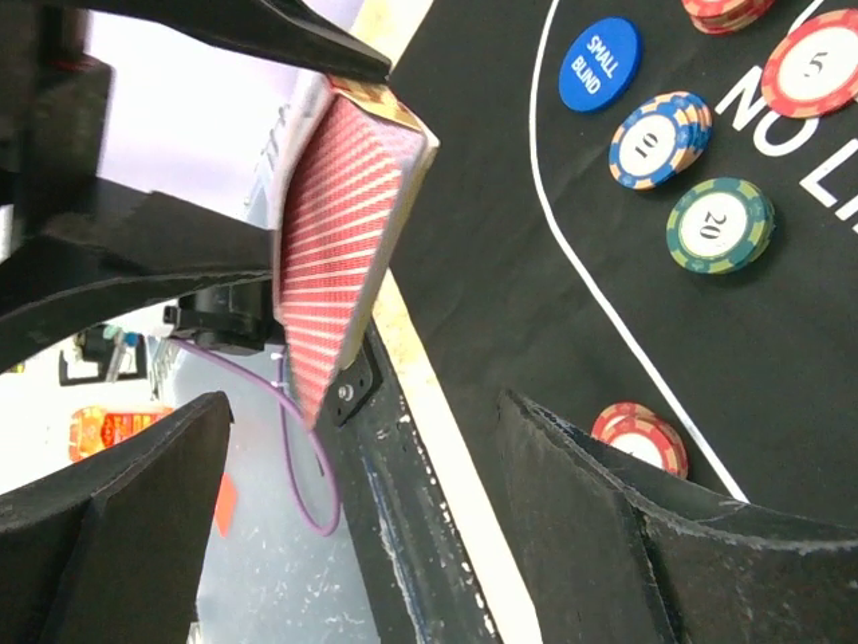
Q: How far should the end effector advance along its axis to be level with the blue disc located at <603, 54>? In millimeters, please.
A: 232 millimeters
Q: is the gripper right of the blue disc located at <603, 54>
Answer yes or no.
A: no
